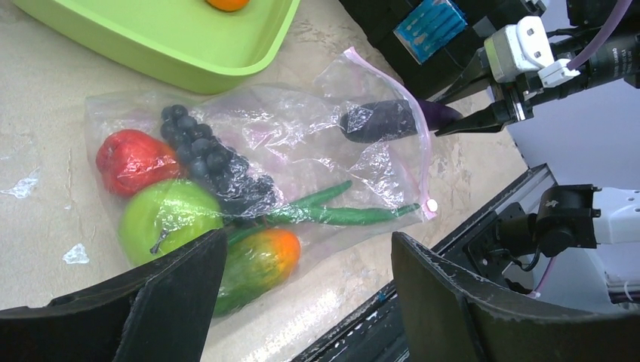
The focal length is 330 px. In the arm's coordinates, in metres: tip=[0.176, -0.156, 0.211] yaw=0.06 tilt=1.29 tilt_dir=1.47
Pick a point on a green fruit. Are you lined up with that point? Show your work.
Green fruit: pixel (172, 211)
Where the gripper would land if lowered straight down: (213, 281)
Offset right in the image ≈ -0.052 m
Offset up in the image ≈ 0.041 m
Image right, in the arm's axes = (cos(yaw), sin(yaw)) = (cos(0.06), sin(0.06)) = (0.998, 0.060)
Image up, in the arm's axes = (-sin(yaw), cos(yaw)) = (-0.060, 0.998)
Move = offset right × image right + offset up × image up = -0.052 × (0.998, 0.060) + 0.041 × (-0.060, 0.998) = (-0.054, 0.038) m
New position = tip + move = (0.176, -0.156) + (-0.054, 0.038) = (0.122, -0.118) m
Length of the move = √((-0.054)² + 0.038²) = 0.066 m
Lined up (within 0.02 m)? 0.066 ≥ 0.02, so no
